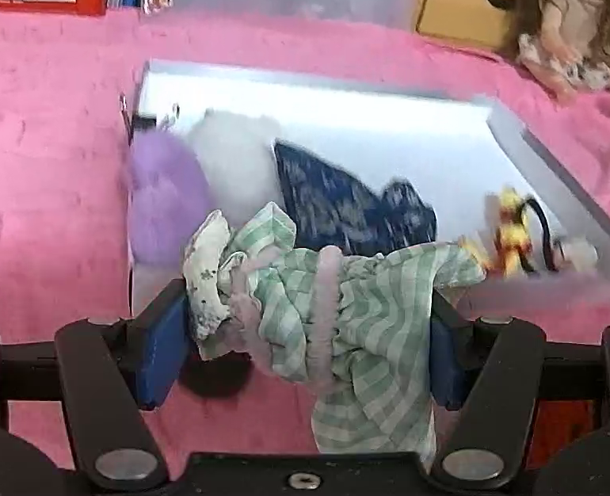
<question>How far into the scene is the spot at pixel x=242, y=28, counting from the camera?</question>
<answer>About 23.2 inches.</answer>
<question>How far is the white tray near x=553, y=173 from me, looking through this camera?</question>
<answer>About 16.5 inches.</answer>
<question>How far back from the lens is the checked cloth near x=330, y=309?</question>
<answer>Close to 5.4 inches.</answer>
